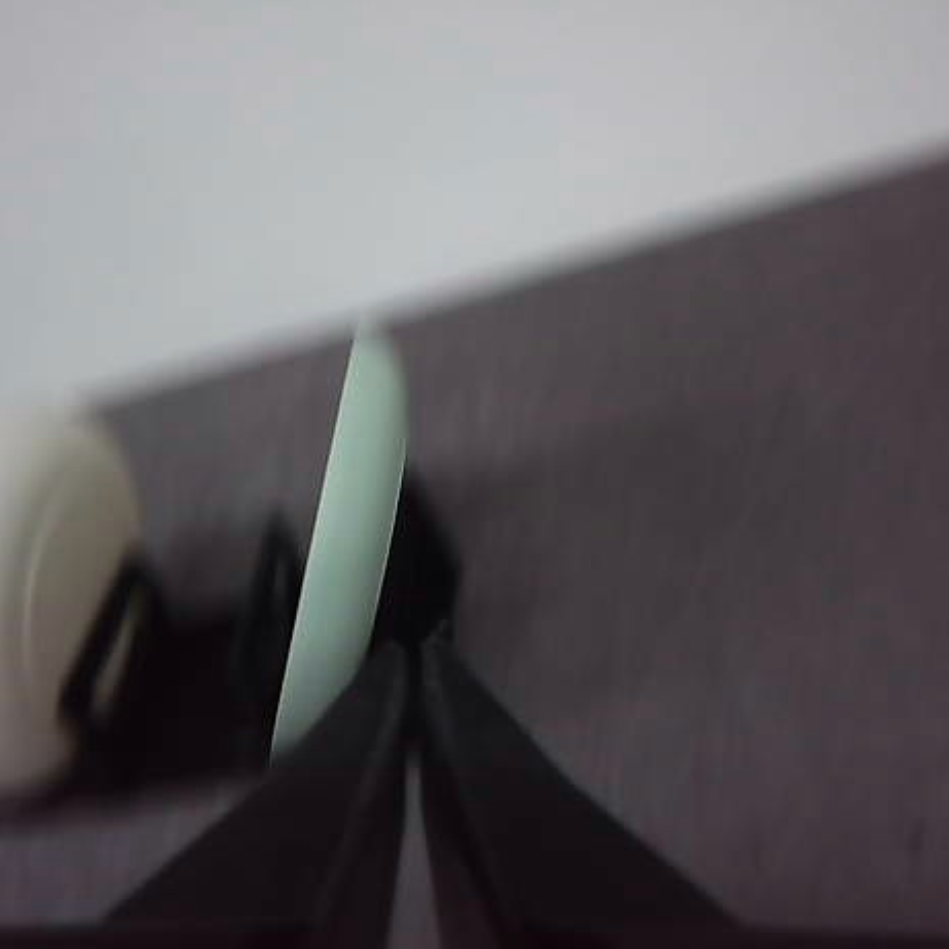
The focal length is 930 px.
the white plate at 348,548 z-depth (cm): 33.1
